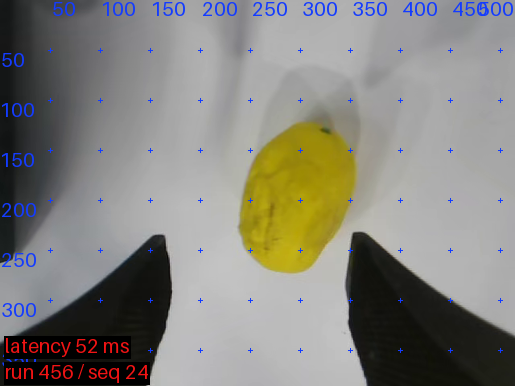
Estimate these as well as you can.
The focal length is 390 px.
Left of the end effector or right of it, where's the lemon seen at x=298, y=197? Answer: right
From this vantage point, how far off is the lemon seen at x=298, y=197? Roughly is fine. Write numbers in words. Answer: sixteen centimetres
